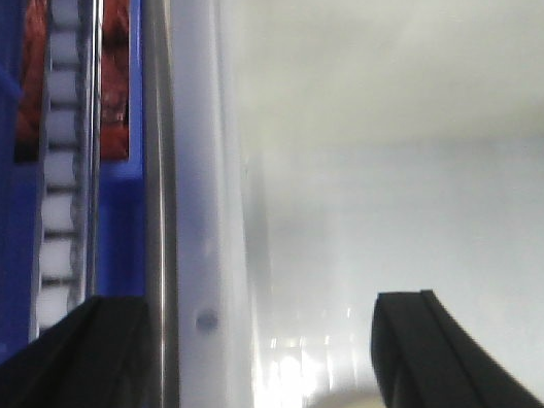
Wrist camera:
How far does the camera sit from the spot at column 94, row 67, in cm? Digits only.

43.2

How far does the camera sit from the spot at column 523, row 401, in cm? Digits only.

7.7

How far does the camera sit from the spot at column 326, row 284, in cm? Digits only.

36.4

How far does the camera sit from the spot at column 315, row 304, in cm? Digits only.

36.0

How far does the camera sit from the spot at column 183, row 261, in cm? Digits only.

15.1

How far does the camera sit from the spot at column 75, row 181, in cm? Digits only.

40.1

Depth estimate for the spot at column 306, row 396, please. (in cm) Digits only.

34.4

